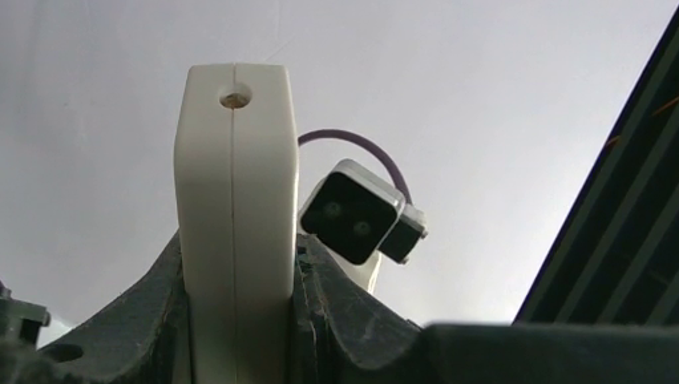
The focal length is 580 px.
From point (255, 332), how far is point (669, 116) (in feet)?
7.963

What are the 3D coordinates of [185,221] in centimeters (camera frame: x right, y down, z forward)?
(-2.5, 0.5, 9.1)

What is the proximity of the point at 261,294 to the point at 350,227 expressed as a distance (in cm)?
20.7

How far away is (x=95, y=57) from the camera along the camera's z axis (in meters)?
0.633

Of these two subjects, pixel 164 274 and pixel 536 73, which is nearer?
pixel 164 274

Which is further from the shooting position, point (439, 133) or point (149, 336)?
point (439, 133)

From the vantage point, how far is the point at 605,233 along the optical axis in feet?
7.685

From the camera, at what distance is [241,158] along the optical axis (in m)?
0.088

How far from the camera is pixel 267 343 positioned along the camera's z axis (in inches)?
4.23

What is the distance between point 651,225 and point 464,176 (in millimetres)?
1615

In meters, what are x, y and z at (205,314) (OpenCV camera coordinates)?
(-0.024, 0.022, 0.101)

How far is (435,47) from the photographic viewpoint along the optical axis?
2.582ft

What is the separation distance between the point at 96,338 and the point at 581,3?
0.891 metres

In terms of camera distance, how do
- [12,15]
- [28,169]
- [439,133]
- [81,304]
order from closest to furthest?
1. [12,15]
2. [28,169]
3. [81,304]
4. [439,133]

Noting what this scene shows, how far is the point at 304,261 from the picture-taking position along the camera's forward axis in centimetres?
11.9

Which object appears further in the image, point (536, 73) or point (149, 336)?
point (536, 73)

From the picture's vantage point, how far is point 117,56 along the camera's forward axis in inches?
25.24

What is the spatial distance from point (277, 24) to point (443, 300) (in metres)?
0.537

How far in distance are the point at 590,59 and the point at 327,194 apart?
2.335ft

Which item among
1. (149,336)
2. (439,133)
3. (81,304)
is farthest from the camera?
(439,133)

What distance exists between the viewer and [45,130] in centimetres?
64.6

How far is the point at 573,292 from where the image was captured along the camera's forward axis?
2399mm

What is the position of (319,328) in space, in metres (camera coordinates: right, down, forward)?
(-0.003, 0.020, 0.087)
